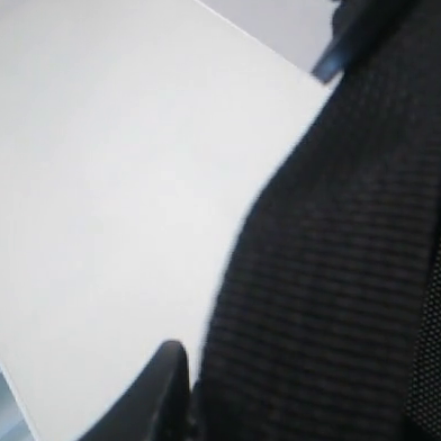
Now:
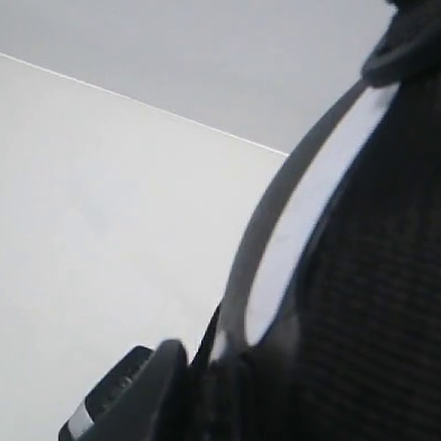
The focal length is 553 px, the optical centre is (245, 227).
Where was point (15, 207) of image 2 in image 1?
[149, 140]
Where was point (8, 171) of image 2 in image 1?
[150, 101]
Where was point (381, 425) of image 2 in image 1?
on the gripper
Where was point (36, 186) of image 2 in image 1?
[174, 124]
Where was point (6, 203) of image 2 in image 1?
[141, 133]
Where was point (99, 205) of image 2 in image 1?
[233, 163]
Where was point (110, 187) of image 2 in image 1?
[249, 148]
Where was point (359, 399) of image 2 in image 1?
on the gripper
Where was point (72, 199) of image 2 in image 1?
[207, 149]
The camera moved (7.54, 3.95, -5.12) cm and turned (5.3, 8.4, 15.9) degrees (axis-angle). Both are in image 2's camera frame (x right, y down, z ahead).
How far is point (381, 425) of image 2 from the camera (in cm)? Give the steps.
In image 1: it moves with the camera, so can't triangulate
Depth by eye ~ 7.0 cm
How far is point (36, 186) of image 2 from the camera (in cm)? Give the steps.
In image 1: (174, 124)
Lens distortion: small
Without the rotation = (174, 124) rotated by (-5.3, -8.4, -15.9) degrees = (72, 208)
Shift in x = 72 - 36 = 36 px
Pixels from centre = 72 - 245 = -173 px
Depth = (focal length * move right - pixels from centre * move ahead) / shift = (553 * 7.54 - (-173) * (-5.12)) / 36 = (4169.62 - 885.76) / 36 = 3283.86 / 36 = 91.2 cm
